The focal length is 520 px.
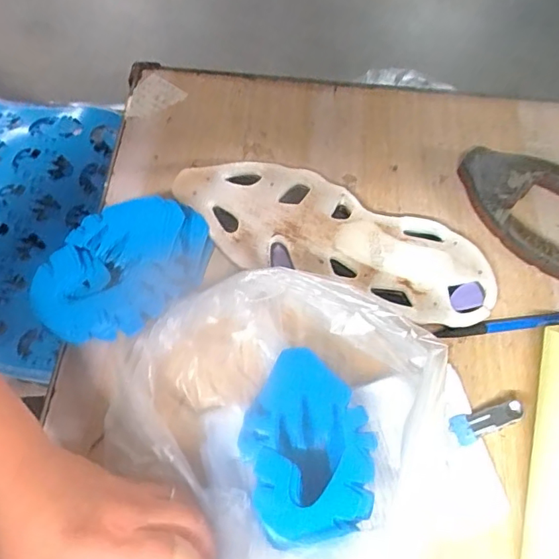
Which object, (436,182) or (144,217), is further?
(436,182)

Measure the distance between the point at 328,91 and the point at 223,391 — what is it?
0.35 metres

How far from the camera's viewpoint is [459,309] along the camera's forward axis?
1.422 feet

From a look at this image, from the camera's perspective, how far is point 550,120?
22.48 inches

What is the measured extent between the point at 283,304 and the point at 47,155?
87.3cm

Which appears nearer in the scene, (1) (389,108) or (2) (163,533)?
(2) (163,533)

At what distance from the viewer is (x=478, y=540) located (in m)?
0.37

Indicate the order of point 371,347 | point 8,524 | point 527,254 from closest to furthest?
1. point 8,524
2. point 371,347
3. point 527,254

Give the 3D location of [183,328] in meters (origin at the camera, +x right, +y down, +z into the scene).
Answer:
(-0.071, 0.037, 0.387)

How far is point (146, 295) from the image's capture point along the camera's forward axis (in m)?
0.40

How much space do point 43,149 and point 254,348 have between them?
2.869ft

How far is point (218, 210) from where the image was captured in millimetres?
472

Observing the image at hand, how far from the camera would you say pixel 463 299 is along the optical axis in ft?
1.43

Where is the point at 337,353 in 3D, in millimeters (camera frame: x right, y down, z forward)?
(47, 60, 426)

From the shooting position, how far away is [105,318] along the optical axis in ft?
1.27

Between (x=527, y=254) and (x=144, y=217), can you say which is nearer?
(x=144, y=217)

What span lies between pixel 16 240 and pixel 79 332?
737 millimetres

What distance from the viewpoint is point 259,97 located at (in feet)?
1.82

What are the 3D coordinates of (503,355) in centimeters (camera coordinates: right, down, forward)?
(18.9, 6.4, 43.9)

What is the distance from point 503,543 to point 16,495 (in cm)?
32.5

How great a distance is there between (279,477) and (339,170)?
308 mm

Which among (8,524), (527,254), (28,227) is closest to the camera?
(8,524)

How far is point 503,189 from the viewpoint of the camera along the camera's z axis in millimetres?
493
